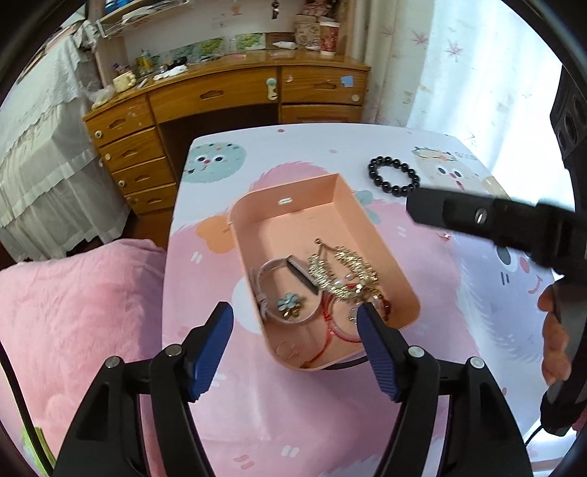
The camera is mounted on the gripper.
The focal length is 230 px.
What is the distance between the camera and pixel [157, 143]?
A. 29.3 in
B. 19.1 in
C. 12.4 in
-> A
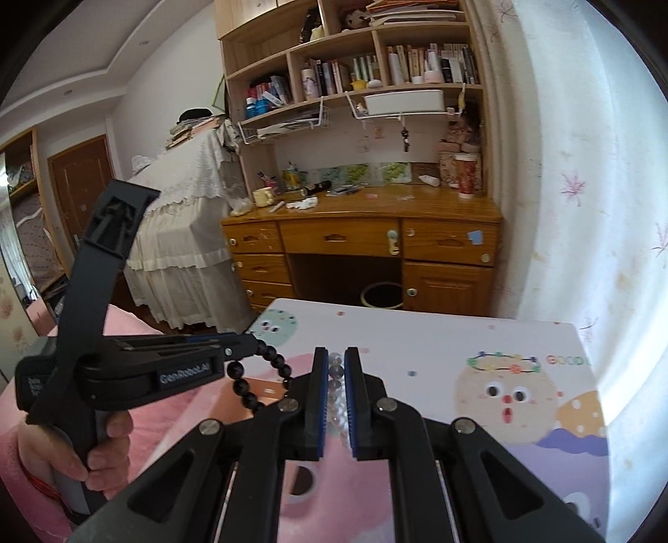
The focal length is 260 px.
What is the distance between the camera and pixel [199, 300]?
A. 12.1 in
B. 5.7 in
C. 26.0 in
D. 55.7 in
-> D
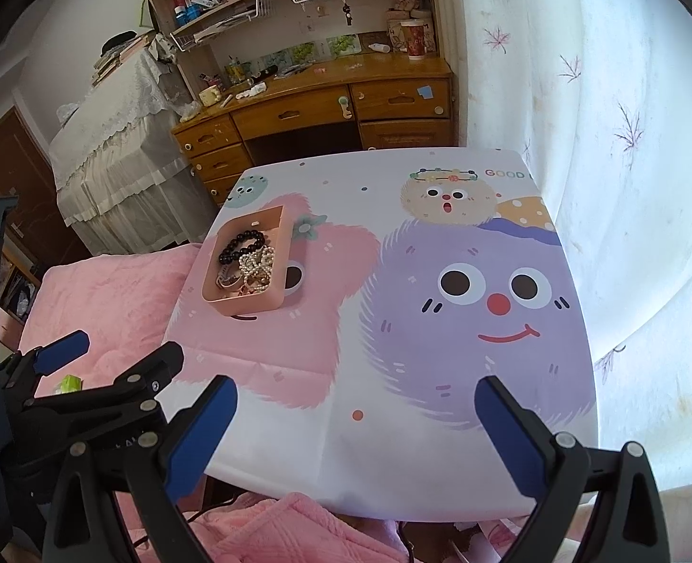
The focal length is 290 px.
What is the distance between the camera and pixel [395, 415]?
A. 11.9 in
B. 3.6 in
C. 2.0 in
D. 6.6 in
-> A
